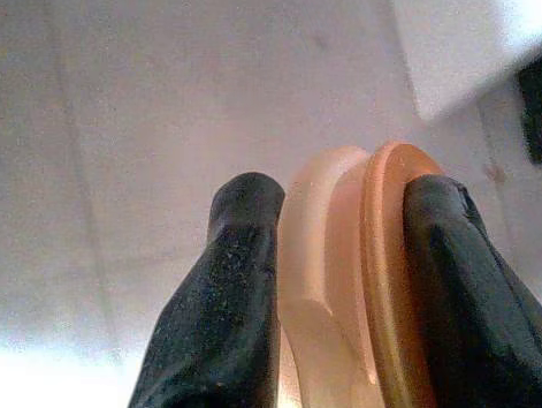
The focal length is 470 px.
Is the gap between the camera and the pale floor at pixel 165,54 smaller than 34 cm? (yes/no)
No.

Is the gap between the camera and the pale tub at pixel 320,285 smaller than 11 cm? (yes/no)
Yes.

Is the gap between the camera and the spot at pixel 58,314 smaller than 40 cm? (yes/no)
No.

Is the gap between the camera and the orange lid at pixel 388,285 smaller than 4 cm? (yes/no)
No.

